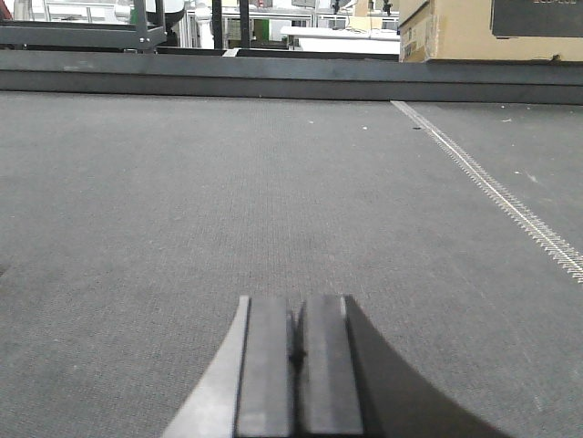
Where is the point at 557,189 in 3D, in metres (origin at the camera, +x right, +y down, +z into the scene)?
(0.317, -0.017, 0.542)

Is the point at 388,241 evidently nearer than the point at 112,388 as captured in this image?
No

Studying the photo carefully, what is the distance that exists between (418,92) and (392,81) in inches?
2.44

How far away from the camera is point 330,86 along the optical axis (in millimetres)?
925

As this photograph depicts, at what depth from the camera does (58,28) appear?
1512mm

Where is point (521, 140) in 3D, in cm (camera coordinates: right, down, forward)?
(36.2, -9.9, 71.5)

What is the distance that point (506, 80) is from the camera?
0.929 meters

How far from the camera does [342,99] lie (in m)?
0.935

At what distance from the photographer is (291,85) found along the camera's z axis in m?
0.921

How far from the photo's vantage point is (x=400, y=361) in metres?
0.092

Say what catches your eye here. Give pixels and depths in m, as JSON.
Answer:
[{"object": "brown cardboard box", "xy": [492, 29], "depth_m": 0.876}, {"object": "pale seam strip", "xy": [496, 188], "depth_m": 0.540}]

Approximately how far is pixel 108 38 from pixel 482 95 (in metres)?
1.207

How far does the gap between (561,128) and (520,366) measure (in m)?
0.643

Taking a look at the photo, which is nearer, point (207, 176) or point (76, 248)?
point (76, 248)

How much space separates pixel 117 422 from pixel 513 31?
0.939m

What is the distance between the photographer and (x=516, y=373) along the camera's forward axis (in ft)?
0.910

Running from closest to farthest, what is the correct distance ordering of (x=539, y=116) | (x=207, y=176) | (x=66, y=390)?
1. (x=66, y=390)
2. (x=207, y=176)
3. (x=539, y=116)

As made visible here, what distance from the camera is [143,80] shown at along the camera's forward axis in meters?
0.907
